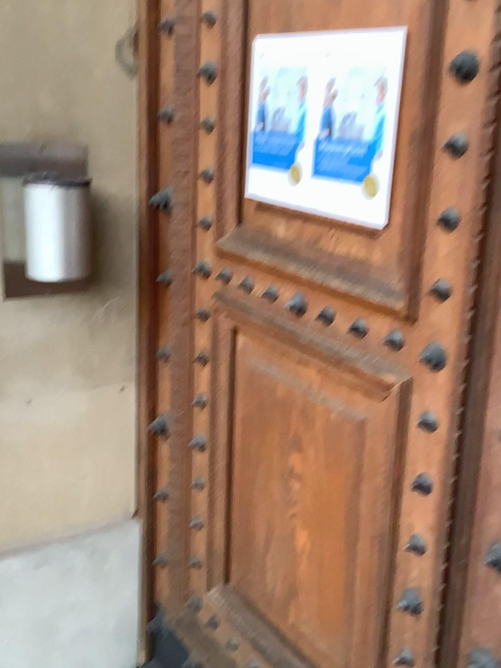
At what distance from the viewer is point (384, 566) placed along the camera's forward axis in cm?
141

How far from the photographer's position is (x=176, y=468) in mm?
2023

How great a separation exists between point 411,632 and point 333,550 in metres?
0.25

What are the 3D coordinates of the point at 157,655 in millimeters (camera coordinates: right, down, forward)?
(-251, 867, 2256)

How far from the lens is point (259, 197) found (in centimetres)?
163

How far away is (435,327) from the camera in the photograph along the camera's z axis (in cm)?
124

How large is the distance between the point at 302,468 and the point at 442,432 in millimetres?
439

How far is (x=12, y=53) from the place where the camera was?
177cm

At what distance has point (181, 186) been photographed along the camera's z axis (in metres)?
1.84

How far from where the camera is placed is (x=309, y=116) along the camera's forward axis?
1.46m

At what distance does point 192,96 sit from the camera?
1767 millimetres

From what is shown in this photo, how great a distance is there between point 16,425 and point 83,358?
0.22m

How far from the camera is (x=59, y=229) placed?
5.77 feet

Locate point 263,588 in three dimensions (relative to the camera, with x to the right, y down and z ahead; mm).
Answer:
(27, 551, 1806)

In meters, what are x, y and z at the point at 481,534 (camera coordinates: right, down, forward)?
(0.33, 0.29, 1.20)

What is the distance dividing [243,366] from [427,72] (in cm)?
77

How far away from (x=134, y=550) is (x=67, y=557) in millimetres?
187

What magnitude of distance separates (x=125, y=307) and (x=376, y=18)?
1023 mm
